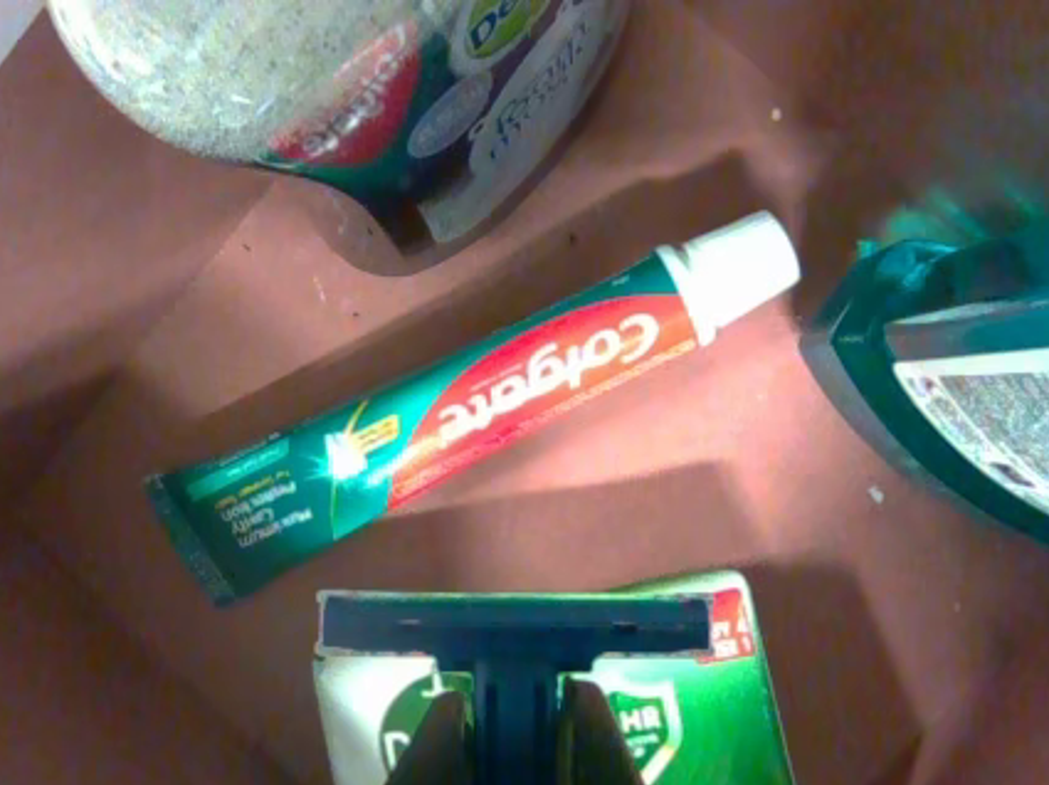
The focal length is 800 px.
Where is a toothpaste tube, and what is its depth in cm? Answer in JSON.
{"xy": [257, 507], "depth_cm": 17.5}
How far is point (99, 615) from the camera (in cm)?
19.0
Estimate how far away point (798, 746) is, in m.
0.175
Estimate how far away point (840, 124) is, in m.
0.167
